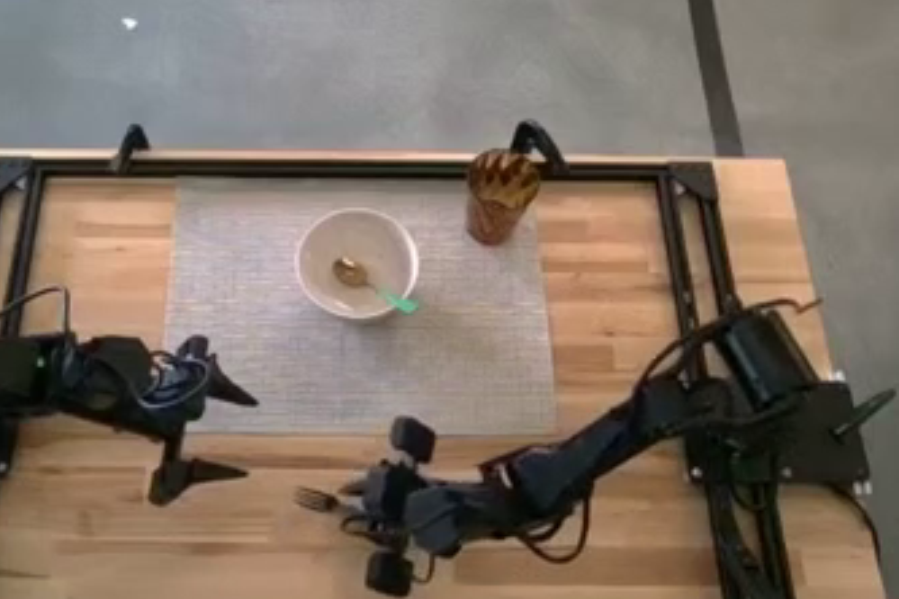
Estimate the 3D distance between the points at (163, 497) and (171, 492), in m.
0.016
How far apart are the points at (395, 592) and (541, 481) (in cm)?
19.9
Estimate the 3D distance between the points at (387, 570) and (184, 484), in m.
0.226
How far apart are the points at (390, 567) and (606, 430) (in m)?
0.275
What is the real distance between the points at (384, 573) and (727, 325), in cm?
41.5
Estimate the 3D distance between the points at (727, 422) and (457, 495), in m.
0.244
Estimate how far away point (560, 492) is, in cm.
80.8
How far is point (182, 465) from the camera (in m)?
0.870
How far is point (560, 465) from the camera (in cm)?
80.9
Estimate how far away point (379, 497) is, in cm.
86.3
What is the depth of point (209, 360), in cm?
93.7
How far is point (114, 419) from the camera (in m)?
0.882
